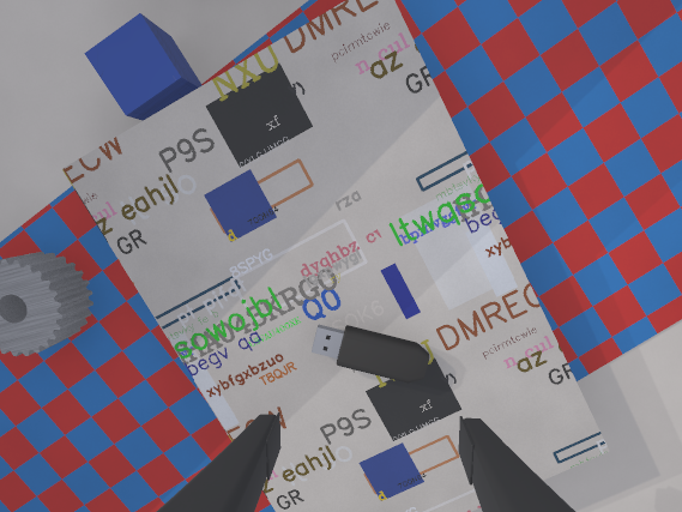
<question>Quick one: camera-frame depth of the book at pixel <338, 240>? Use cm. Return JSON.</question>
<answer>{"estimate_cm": 19.5}</answer>
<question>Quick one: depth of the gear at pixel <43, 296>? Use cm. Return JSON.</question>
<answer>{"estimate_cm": 21.0}</answer>
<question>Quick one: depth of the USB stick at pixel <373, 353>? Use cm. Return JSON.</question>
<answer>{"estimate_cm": 19.1}</answer>
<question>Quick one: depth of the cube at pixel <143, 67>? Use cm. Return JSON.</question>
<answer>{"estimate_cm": 18.7}</answer>
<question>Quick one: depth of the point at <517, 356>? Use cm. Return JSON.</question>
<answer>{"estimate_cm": 19.8}</answer>
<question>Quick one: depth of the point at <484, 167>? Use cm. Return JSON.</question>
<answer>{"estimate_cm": 21.1}</answer>
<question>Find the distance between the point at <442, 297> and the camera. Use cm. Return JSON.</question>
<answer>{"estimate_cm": 19.6}</answer>
